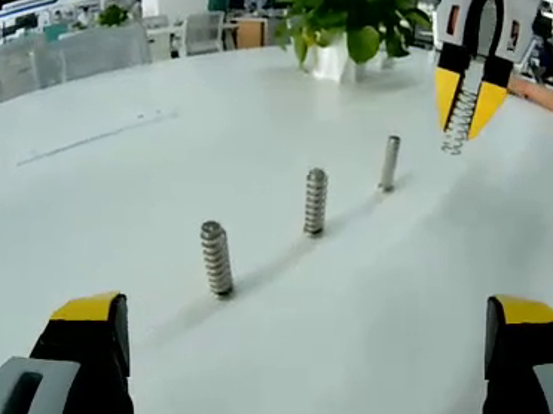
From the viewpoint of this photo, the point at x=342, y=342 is 175 mm away.
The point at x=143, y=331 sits 177 mm from the camera.
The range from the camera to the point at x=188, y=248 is 242 mm.
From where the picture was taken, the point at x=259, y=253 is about 240 mm away.
